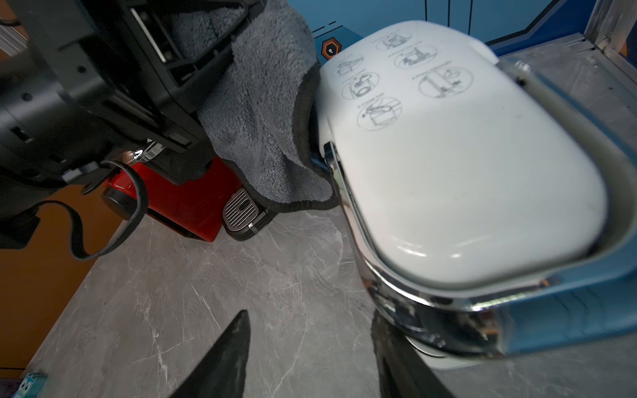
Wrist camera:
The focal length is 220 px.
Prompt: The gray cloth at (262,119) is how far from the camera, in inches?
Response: 5.4

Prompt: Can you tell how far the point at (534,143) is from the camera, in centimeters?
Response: 7.1

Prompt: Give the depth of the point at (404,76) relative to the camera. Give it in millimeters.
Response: 106

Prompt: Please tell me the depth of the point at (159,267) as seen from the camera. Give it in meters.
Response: 0.515

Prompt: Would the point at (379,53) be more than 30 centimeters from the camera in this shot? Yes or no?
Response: No.

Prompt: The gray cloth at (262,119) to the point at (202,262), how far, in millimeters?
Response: 419

